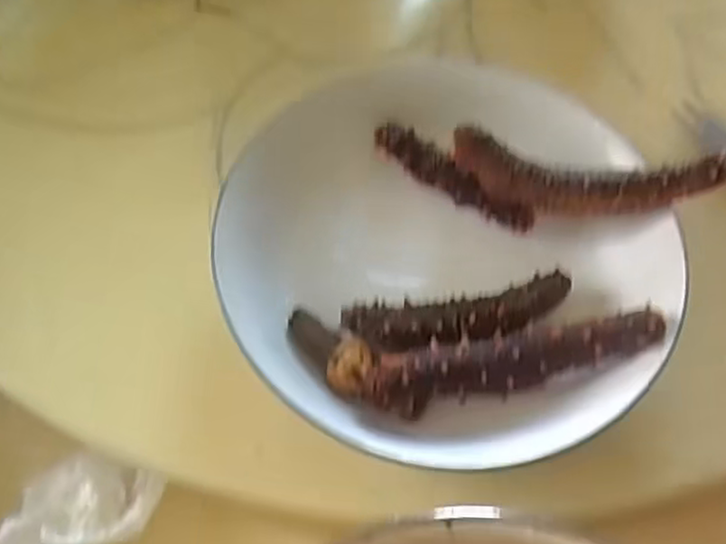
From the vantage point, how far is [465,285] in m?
0.305

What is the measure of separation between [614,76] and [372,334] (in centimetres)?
21.4

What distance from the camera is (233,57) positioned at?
1.265 feet

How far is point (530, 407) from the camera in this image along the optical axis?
0.265 metres

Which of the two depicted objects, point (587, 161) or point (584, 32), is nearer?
point (587, 161)

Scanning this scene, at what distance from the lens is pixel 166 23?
39.5 centimetres

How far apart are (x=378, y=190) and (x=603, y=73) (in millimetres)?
156

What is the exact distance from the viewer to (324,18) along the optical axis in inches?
15.80

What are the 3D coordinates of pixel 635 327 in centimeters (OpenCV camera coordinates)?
(10.0, 2.0, 25.8)

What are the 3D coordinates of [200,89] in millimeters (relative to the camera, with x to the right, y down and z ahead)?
(-86, -96, 372)

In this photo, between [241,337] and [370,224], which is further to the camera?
[370,224]

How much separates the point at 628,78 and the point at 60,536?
0.350 m

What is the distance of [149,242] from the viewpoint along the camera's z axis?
32.6 cm

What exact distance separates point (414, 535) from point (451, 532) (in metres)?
0.012

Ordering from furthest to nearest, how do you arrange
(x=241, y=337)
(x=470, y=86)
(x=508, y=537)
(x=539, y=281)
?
(x=470, y=86), (x=539, y=281), (x=241, y=337), (x=508, y=537)

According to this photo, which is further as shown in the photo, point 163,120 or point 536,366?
point 163,120

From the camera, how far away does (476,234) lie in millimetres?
315

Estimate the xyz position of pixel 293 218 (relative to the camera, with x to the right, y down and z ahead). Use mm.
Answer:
(-29, -23, 300)

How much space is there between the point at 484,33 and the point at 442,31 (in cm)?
2.4

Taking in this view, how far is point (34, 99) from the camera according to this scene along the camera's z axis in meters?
0.363

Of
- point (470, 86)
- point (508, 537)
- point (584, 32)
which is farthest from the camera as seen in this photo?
point (584, 32)

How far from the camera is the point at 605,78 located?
14.94 inches
